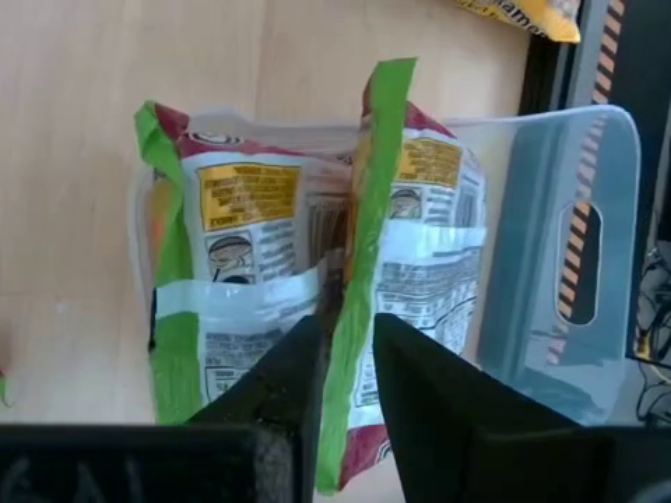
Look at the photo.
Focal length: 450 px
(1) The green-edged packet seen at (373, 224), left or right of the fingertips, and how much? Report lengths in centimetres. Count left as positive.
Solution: -0.8
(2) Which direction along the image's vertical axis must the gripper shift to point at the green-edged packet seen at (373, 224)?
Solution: up
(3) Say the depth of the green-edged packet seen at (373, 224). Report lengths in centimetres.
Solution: 11.7
